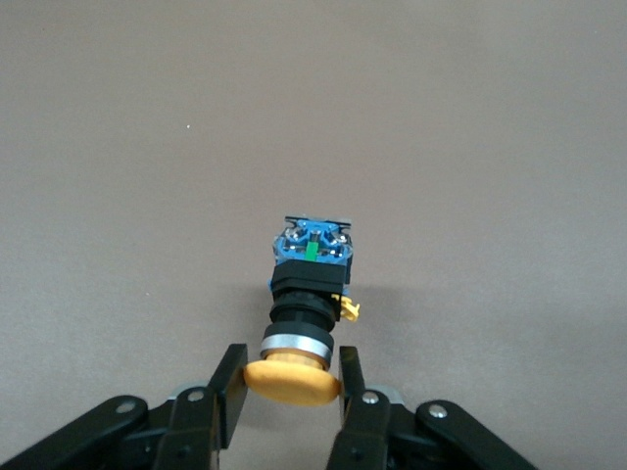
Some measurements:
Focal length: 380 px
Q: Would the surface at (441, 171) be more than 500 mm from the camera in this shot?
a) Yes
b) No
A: b)
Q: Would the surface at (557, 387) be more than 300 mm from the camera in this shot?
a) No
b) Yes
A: a)
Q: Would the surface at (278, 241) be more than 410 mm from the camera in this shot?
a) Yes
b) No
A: b)
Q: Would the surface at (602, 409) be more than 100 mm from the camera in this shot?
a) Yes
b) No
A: a)
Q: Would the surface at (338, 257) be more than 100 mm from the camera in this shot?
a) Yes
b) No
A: a)
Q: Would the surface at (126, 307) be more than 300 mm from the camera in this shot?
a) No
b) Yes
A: a)
